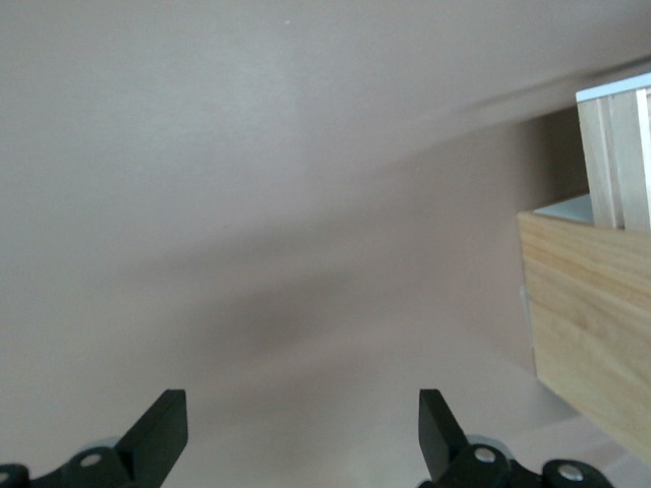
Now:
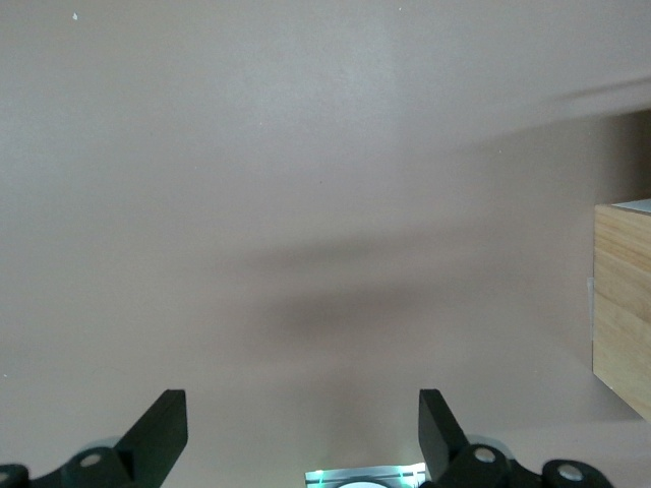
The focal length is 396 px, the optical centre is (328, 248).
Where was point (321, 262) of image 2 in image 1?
[240, 317]
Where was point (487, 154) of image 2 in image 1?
[405, 173]
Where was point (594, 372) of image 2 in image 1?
[538, 378]
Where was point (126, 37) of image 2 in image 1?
out of view
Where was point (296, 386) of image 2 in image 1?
[233, 459]
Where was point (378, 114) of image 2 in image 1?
[280, 142]
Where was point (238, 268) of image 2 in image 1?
[140, 341]
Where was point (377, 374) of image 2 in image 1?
[323, 426]
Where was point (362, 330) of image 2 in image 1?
[299, 383]
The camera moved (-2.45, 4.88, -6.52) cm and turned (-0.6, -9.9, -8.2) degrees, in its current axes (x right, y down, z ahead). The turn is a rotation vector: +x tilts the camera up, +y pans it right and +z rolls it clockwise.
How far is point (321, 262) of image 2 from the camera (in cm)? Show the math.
Same point in image 1: (240, 317)
Lens distortion: small
Corrected for the turn = (240, 317) rotated by (0.6, 9.9, 8.2) degrees = (301, 303)
Disparity in y = 303 - 262 = 41 px
Pixels from centre = 303 - 248 = 55 px
Depth = (focal length * move down - pixels from centre * move ahead) / disparity = (396 * 4.88 - 55 * (-6.52)) / 41 = (1932.48 - (-358.6)) / 41 = 2291.08 / 41 = 55.9 cm
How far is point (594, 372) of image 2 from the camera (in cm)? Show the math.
Same point in image 1: (538, 378)
Lens distortion: small
Corrected for the turn = (538, 378) rotated by (0.6, 9.9, 8.2) degrees = (610, 425)
Disparity in y = 425 - 372 = 53 px
Pixels from centre = 425 - 248 = 177 px
Depth = (focal length * move down - pixels from centre * move ahead) / disparity = (396 * 4.88 - 177 * (-6.52)) / 53 = (1932.48 - (-1154.04)) / 53 = 3086.52 / 53 = 58.2 cm
